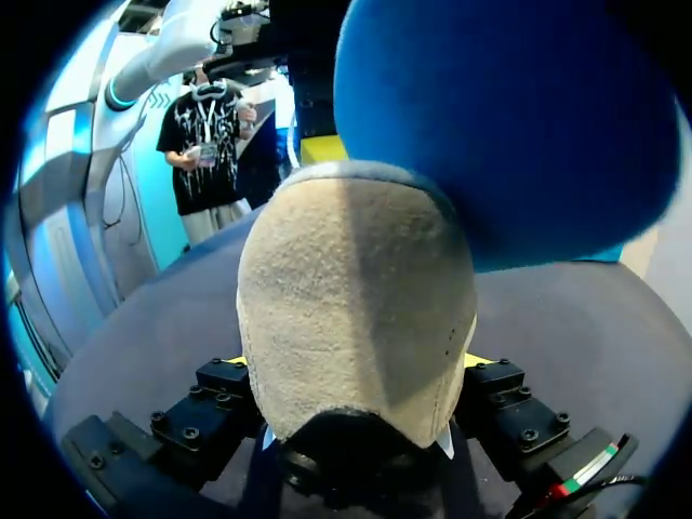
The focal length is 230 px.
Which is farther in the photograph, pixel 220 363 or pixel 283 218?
pixel 220 363

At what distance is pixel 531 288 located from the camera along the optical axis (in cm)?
21.9

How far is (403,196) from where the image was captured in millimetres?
45

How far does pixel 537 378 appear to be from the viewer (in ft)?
0.374

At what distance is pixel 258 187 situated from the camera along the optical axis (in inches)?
68.64

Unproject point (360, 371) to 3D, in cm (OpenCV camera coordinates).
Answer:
(0.0, 2.2, 4.5)

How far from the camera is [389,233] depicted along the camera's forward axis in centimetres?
4.5

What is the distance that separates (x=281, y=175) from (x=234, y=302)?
6.599 ft

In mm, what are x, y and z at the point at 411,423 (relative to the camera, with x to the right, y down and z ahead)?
(13, 40, 47)

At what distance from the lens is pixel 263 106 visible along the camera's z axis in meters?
1.638

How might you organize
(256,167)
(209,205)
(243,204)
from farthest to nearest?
(256,167) > (243,204) > (209,205)

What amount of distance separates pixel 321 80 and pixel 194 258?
36.5cm

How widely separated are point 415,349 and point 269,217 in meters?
0.045

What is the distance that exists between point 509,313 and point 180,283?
0.399 metres

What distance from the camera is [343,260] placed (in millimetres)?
45

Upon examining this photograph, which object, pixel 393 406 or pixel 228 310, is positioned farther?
pixel 228 310

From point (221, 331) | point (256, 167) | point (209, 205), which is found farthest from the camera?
point (256, 167)

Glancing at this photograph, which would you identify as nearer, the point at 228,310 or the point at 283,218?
the point at 283,218

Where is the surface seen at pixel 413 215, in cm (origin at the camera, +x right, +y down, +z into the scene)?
(1.1, -1.0, 4.5)

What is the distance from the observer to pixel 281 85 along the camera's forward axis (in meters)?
1.325

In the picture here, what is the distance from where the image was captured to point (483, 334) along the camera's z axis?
0.165 m

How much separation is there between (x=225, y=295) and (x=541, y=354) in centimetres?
31.4

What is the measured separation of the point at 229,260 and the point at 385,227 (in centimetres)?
33.1
